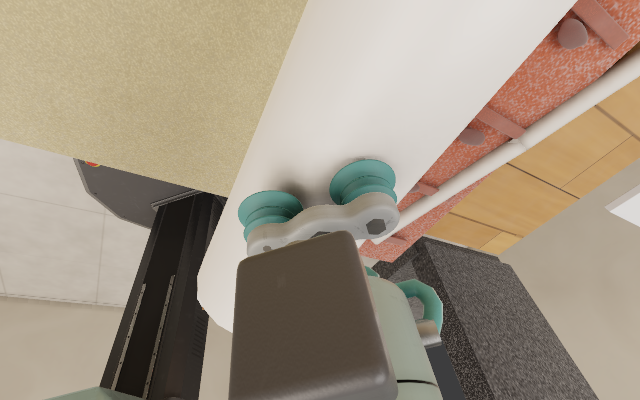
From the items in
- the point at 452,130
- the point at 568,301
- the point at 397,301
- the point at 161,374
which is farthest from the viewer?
the point at 568,301

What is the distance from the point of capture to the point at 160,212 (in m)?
1.069

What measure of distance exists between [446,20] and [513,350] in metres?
1.035

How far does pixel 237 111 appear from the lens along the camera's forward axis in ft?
1.221

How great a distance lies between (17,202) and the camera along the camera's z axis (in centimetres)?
133.9

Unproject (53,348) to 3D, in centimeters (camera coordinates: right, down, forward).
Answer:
(-152.5, 85.0, 174.9)

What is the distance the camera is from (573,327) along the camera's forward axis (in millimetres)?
1467

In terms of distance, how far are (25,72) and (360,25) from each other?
0.378 m

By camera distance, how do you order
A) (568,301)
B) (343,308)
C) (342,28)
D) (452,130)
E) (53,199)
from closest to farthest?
(343,308) < (342,28) < (452,130) < (53,199) < (568,301)

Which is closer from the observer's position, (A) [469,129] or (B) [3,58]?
(B) [3,58]

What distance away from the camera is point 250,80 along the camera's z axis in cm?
34.8

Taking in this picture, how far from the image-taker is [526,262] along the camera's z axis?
1728 millimetres

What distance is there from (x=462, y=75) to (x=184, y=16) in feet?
0.946

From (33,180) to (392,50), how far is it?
168.0cm

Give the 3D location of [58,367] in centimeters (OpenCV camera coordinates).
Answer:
(-145.9, 93.4, 170.5)

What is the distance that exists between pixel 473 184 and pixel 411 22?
1.546 feet

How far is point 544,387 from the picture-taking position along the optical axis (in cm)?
82.2

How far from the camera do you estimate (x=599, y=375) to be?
4.410 feet

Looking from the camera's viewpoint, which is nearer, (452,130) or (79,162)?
(452,130)

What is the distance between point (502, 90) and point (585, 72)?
108mm

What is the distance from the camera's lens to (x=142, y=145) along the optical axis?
388 mm

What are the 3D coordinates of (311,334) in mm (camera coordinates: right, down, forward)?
(-2, 27, 61)

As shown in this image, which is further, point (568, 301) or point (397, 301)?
point (568, 301)
